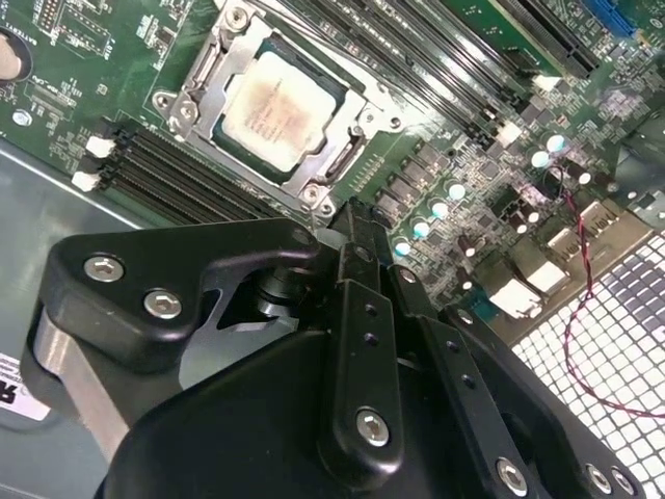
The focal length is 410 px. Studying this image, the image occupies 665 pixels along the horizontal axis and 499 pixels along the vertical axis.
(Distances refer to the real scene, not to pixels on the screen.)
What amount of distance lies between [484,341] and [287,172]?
12.8 cm

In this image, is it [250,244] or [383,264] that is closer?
[250,244]

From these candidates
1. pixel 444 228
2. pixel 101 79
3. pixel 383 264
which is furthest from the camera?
pixel 444 228

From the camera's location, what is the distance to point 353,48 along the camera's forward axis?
6.97 inches

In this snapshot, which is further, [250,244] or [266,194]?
[266,194]

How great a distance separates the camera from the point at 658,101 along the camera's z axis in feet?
0.616

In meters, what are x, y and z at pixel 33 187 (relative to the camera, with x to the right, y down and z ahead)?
(-0.143, -0.029, 0.196)

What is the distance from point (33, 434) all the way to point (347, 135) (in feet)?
0.917

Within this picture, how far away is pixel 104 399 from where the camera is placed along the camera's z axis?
0.207ft

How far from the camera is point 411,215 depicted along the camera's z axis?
8.61 inches

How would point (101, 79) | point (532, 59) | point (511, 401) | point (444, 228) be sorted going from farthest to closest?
point (444, 228) → point (101, 79) → point (532, 59) → point (511, 401)

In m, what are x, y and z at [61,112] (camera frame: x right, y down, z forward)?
(-0.128, -0.064, 0.194)

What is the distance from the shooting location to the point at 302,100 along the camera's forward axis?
182mm

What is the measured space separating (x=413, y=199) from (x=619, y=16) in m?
0.112

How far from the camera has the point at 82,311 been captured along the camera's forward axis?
0.065 m

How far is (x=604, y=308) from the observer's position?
0.184 meters

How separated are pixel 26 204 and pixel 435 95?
196mm

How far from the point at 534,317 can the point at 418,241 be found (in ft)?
0.234

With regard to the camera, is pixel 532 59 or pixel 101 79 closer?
pixel 532 59

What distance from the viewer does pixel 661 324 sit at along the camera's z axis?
0.529 ft

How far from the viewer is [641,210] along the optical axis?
18.7cm

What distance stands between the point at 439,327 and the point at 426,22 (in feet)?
0.446

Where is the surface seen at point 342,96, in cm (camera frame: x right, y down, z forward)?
(0.5, -6.8, 18.5)
